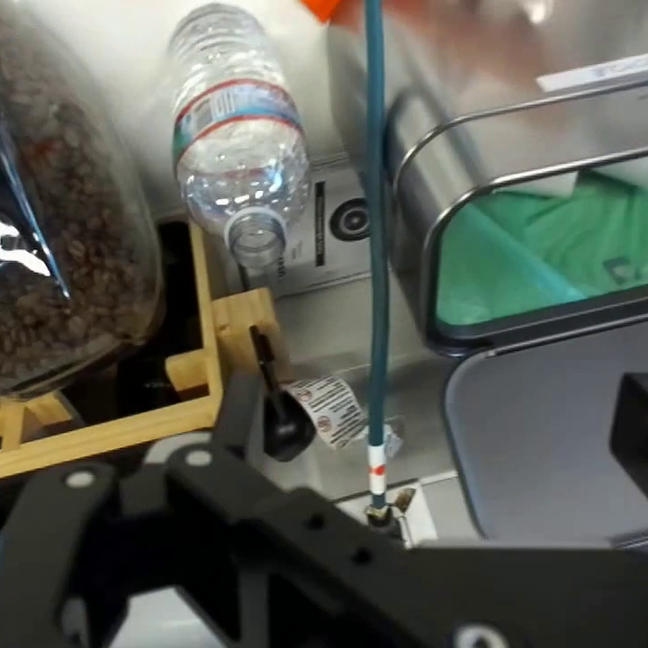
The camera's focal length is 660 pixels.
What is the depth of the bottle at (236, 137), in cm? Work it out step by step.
True size ≈ 6.7 cm
Opposite edges: (174, 148), (300, 126)
Apparent size = √((300 − 174)² + (148 − 126)²) = 128 px
Distance from the camera = focal length × true size ÷ apparent size = 660 × 6.7 ÷ 128 = 34.5 cm
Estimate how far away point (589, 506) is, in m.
0.392
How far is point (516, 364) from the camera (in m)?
0.449
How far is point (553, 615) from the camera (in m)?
0.083
